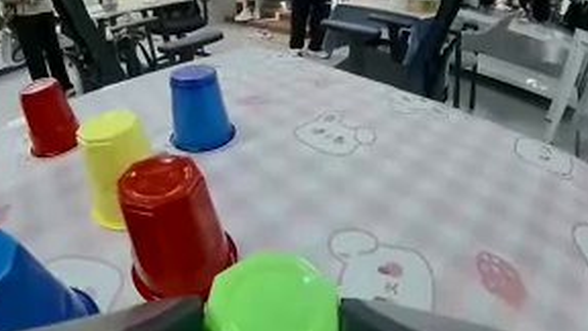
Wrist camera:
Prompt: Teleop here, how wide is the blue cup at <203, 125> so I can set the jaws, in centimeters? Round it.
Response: I'd estimate 5 cm.

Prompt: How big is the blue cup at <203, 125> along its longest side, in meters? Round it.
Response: It comes to about 0.08 m.

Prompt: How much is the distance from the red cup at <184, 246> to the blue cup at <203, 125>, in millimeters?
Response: Somewhere around 166 mm.

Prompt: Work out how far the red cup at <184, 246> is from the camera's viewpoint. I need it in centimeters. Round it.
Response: That's 16 cm.

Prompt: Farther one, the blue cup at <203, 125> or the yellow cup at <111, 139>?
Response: That's the blue cup.

